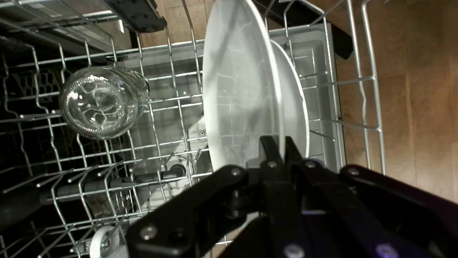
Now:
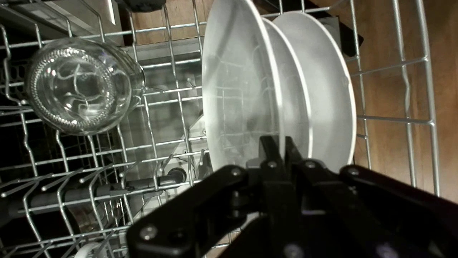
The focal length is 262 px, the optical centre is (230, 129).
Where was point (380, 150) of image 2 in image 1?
[374, 147]
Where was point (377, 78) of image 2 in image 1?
hidden
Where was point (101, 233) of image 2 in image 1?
[114, 218]
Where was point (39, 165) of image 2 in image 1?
[63, 161]
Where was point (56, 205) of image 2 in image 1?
[77, 194]
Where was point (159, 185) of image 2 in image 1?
[162, 179]
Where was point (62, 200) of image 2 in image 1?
[82, 191]
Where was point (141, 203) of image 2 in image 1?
[147, 194]
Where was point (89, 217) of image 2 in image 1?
[102, 207]
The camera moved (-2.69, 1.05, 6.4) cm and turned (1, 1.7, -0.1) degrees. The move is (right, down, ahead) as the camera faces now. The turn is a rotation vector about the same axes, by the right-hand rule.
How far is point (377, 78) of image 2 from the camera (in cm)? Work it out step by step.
Match in image 1: hidden, so can't triangulate
Depth ≈ 97.8 cm
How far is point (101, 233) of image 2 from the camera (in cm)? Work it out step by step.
Match in image 1: (114, 218)
Lens distortion: small
Without the rotation = (114, 218) rotated by (-1, -1.7, 0.1) degrees = (104, 224)
Disparity in y = 224 - 233 = -9 px, too small to triangulate
Depth ≈ 37.4 cm
